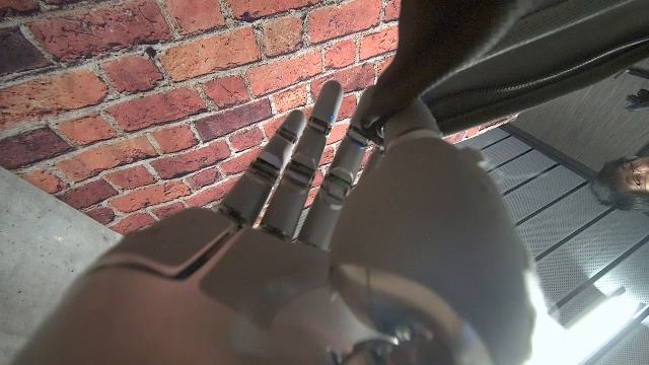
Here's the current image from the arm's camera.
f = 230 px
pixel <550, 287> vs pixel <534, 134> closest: pixel <550, 287>
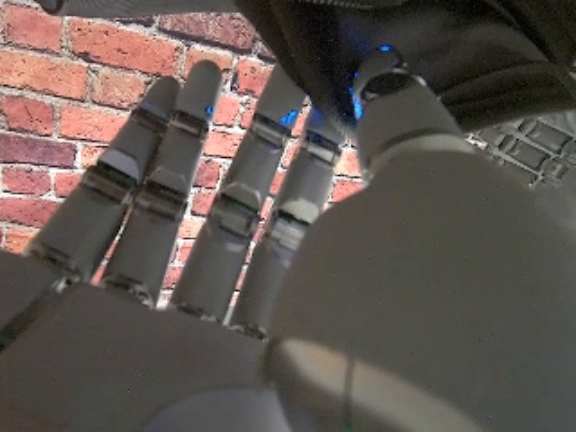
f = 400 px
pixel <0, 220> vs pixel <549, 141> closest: pixel <549, 141>
